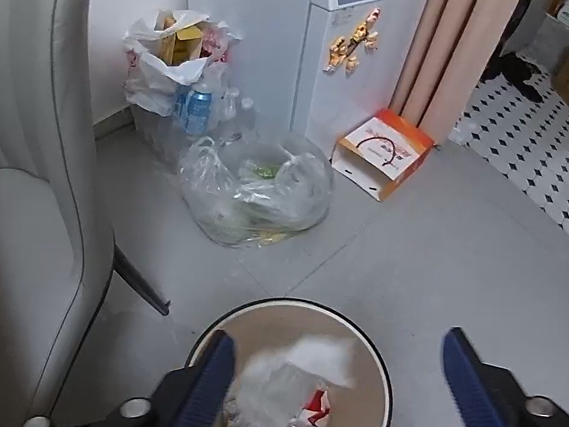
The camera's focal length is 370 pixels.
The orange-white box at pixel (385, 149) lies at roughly 108.3 cm from the camera.
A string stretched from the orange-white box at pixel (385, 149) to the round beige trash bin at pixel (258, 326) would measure 76.1 cm.
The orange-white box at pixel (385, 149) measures 21.7 cm across.
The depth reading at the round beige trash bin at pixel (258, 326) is 47.6 cm.
